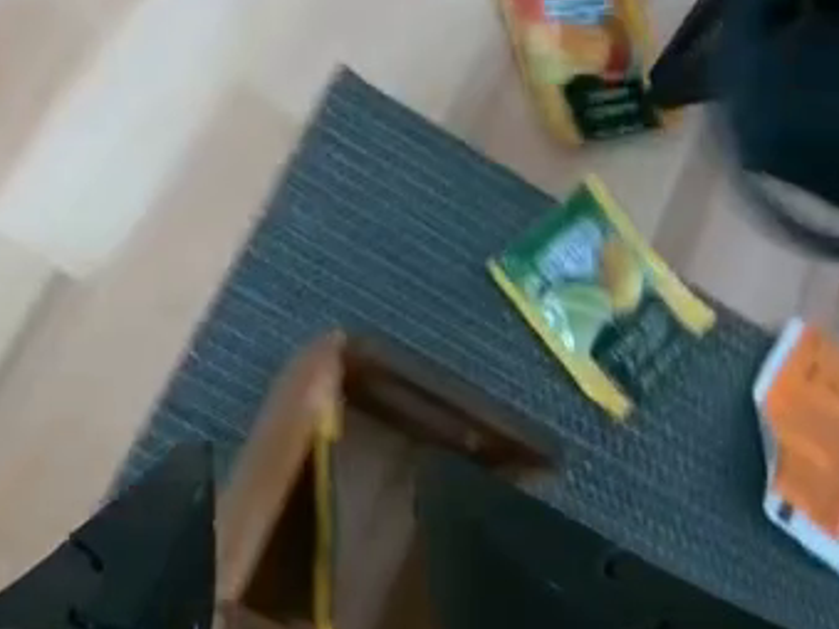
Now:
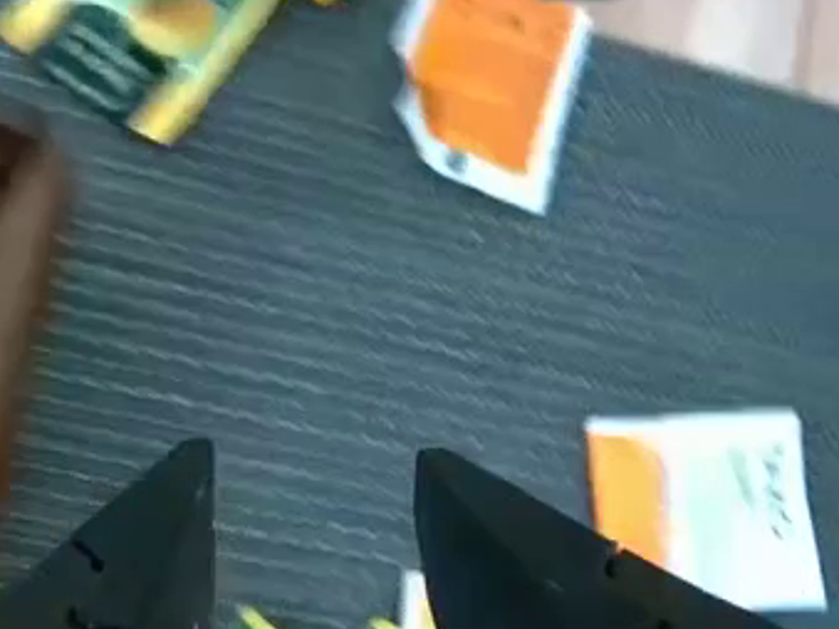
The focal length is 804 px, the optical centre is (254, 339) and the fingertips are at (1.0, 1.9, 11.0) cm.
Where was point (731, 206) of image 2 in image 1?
out of view
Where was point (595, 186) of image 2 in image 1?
out of view
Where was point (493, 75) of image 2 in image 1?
[826, 442]
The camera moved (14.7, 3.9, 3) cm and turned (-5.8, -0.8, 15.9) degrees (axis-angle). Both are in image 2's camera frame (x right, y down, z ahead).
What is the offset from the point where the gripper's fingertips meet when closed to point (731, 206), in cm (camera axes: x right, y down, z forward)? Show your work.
Same point in image 1: out of view, so can't triangulate
Depth ≈ 30.0 cm
Right of the camera ≈ 18.0 cm
Down from the camera ≈ -5.0 cm
From the fingertips = (right, down, depth) - fingertips = (18.0, -5.0, 30.0) - (1.0, 1.9, 11.0) = (17.0, -6.9, 19.0) cm
Would closing now pinch that exact spot? no
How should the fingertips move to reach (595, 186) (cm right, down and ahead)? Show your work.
Same point in image 1: out of view, so can't triangulate
Depth ≈ 29.1 cm
Right of the camera = (x - centre x) · depth / focal length = (595 - 254) · 29.1 / 804 = 12.3 cm
Down from the camera = (y - centre y) · depth / focal length = (186 - 339) · 29.1 / 804 = -5.5 cm
From the fingertips = (right, down, depth) - fingertips = (12.3, -5.5, 29.1) - (1.0, 1.9, 11.0) = (11.3, -7.4, 18.1) cm
Would closing now pinch that exact spot? no
